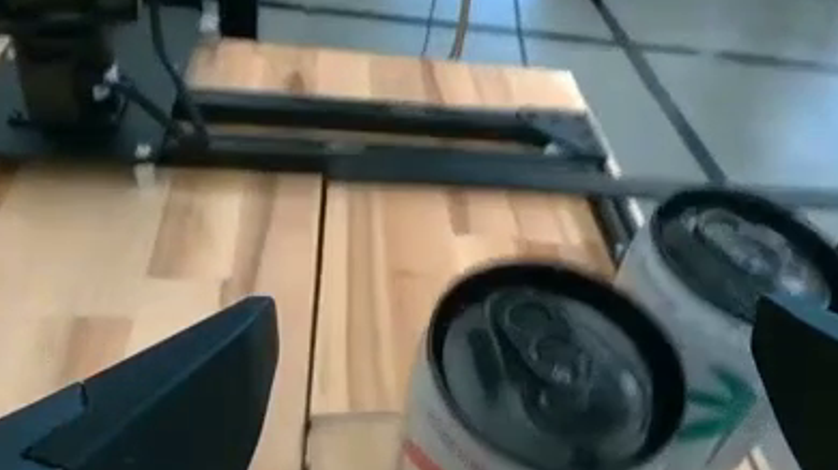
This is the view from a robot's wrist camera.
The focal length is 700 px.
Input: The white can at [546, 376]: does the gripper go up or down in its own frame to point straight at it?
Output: down
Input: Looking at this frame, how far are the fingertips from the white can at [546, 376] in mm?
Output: 35
